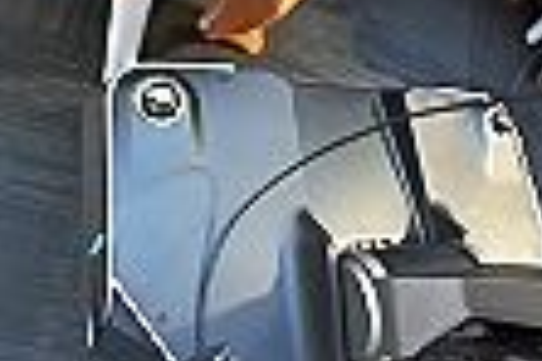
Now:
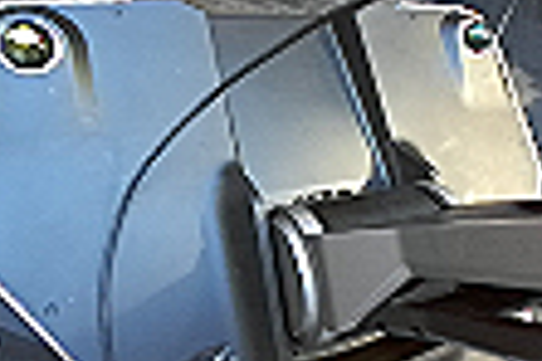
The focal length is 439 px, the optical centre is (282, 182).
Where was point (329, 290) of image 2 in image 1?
[394, 323]
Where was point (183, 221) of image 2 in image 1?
[264, 255]
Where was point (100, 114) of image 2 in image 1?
[207, 160]
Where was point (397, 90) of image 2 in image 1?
[435, 161]
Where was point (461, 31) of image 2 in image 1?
[487, 117]
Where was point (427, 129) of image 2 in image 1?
[457, 196]
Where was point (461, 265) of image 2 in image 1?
[515, 311]
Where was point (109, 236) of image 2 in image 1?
[209, 262]
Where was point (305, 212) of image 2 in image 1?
[370, 257]
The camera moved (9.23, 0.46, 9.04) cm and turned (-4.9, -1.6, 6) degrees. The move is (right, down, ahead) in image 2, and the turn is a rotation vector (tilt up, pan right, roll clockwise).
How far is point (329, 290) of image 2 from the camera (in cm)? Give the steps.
Match in image 1: (394, 323)
Lens distortion: small
With the camera's turn undone = (394, 323) rotated by (4.9, 1.6, -6) degrees = (417, 271)
Disparity in x = 417 - 329 = 88 px
Pixels from centre = 417 - 282 = 135 px
Depth = (focal length * move right - pixels from centre * move ahead) / disparity = (439 * 9.23 - 135 * 9.04) / 88 = (4051.97 - 1220.4) / 88 = 2831.57 / 88 = 32.2 cm
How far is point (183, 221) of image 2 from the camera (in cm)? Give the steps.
Match in image 1: (264, 255)
Lens distortion: small
With the camera's turn undone = (264, 255) rotated by (4.9, 1.6, -6) degrees = (282, 218)
Disparity in x = 282 - 183 = 99 px
Pixels from centre = 282 - 282 = 0 px
Depth = (focal length * move right - pixels from centre * move ahead) / disparity = (439 * 9.23 - 0 * 9.04) / 99 = (4051.97 - 0) / 99 = 4051.97 / 99 = 40.9 cm
